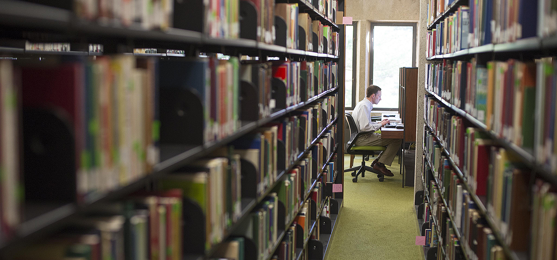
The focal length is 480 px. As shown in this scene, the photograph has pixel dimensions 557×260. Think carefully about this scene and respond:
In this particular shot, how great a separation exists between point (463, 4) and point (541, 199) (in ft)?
6.31

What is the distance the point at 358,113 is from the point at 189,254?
510 centimetres

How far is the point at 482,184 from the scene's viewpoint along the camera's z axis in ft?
6.73

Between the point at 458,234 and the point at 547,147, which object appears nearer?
the point at 547,147

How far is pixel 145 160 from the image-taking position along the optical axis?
107 cm

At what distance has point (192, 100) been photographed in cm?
137

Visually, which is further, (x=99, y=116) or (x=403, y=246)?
(x=403, y=246)

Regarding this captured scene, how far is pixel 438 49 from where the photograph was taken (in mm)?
3688

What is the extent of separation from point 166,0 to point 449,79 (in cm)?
226

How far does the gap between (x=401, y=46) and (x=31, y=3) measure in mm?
7865

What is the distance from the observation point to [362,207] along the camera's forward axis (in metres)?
5.40

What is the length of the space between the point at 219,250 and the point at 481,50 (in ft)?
4.35

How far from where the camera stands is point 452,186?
2.77 metres

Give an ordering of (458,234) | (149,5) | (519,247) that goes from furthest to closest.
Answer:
(458,234) > (519,247) > (149,5)

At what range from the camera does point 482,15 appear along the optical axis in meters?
2.07

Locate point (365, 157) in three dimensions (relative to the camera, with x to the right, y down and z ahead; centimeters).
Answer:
(138, 44, 767)

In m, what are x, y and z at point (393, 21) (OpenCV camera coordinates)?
(1.91, -1.80, 8.08)

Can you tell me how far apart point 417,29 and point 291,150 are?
20.2 ft

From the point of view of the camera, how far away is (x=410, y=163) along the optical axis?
241 inches

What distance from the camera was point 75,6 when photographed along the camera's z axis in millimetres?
821

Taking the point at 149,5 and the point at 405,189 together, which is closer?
the point at 149,5

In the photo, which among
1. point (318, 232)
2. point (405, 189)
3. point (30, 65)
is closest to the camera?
point (30, 65)

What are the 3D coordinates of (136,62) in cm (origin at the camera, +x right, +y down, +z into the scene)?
(-32, -15, 111)
